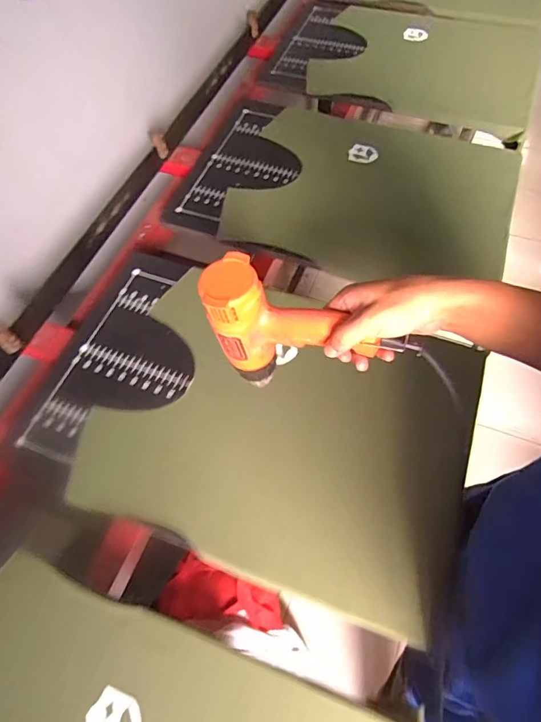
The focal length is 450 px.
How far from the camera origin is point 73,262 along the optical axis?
30.05 inches

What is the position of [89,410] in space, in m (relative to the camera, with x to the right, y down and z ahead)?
(-0.252, 0.070, 0.625)

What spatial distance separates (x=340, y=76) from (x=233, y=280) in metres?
0.930

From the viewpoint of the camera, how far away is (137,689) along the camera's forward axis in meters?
0.474

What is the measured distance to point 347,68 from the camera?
1.088 m

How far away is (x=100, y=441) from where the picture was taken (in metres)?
0.595

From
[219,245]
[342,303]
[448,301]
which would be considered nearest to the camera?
[448,301]

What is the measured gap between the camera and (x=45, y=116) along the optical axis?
88.0cm

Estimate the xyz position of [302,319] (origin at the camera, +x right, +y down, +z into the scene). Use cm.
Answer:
(3.3, -4.2, 45.3)

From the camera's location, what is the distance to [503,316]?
395mm

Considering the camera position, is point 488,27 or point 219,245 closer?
point 219,245

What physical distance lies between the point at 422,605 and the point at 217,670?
234 mm

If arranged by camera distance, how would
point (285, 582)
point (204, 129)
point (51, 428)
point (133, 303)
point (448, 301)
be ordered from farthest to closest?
point (204, 129) → point (133, 303) → point (51, 428) → point (285, 582) → point (448, 301)

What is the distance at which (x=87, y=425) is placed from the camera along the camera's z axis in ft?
2.011

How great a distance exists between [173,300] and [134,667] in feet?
1.578

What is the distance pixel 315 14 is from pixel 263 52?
15.5cm

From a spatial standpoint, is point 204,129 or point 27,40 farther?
point 204,129

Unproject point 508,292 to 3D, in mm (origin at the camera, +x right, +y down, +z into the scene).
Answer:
(209, -60, 394)

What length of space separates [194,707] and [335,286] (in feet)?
1.933

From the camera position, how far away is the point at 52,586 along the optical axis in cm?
51.6

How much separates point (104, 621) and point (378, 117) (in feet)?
3.359

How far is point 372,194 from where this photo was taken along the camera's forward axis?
89.1cm

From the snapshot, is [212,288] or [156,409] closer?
[212,288]
